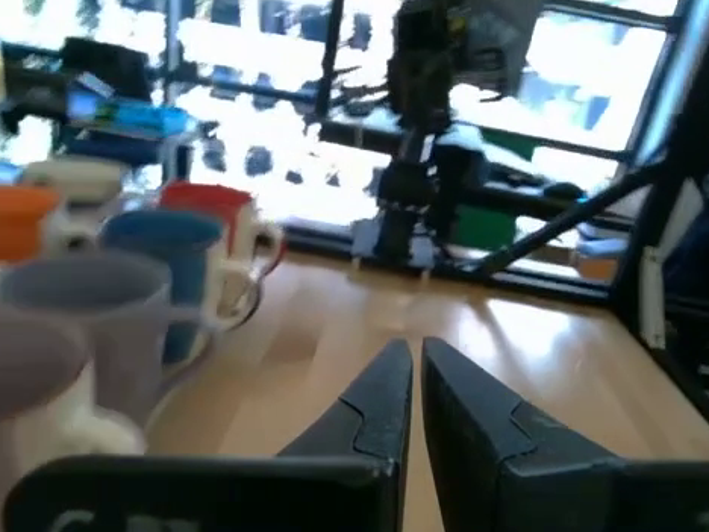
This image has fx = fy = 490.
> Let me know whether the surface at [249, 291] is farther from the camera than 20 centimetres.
Yes.
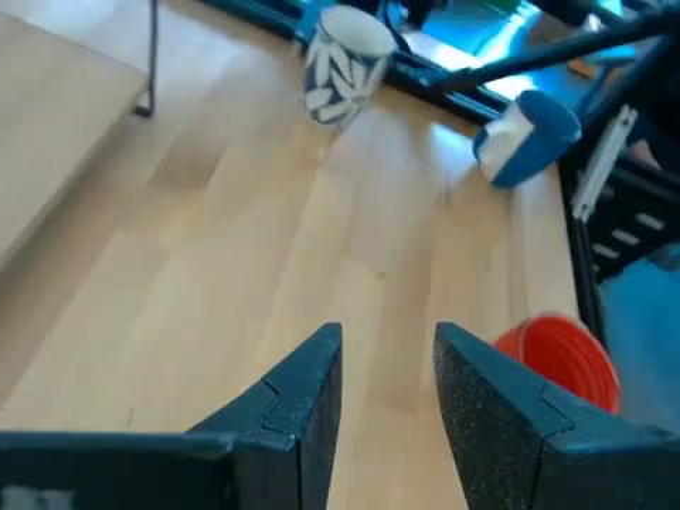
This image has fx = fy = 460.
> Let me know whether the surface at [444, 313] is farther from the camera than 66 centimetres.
No.
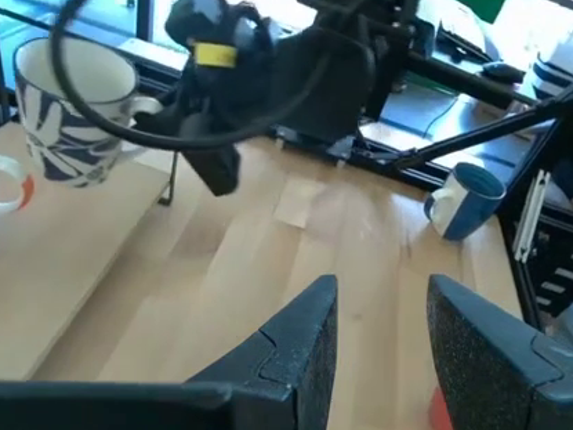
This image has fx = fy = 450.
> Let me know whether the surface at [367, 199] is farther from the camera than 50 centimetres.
Yes.
